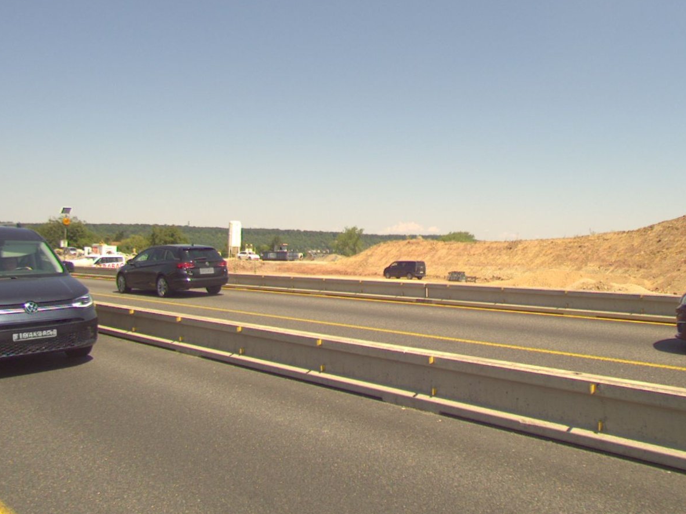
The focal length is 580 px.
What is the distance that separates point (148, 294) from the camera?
61.7ft

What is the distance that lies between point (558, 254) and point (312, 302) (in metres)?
46.2

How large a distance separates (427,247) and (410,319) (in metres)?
62.9

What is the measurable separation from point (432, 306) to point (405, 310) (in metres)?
0.90

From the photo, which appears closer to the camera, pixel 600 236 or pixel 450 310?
pixel 450 310

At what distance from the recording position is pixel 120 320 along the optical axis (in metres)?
9.93

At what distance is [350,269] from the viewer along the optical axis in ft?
253

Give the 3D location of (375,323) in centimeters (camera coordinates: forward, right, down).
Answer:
(1100, 64, 121)

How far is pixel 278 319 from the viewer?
11737 mm

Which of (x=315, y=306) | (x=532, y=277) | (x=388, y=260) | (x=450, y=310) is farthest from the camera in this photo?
(x=388, y=260)

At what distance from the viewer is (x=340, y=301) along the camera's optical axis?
50.3 ft

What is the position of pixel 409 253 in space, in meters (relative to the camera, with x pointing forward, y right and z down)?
(74.12, 8.73, -0.46)

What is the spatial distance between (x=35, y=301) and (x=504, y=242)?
60446 millimetres

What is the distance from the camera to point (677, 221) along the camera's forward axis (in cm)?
4654

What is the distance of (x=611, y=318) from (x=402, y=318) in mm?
4020

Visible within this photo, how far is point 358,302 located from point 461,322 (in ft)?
15.4

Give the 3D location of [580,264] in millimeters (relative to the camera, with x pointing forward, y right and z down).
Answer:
(51363, 21794, 694)

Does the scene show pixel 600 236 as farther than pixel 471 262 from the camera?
No

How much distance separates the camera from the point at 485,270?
61065 millimetres

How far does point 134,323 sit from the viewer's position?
9538mm

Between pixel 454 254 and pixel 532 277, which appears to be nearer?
pixel 532 277

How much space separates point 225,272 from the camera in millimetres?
16517

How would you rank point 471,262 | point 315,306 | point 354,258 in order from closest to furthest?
point 315,306 → point 471,262 → point 354,258
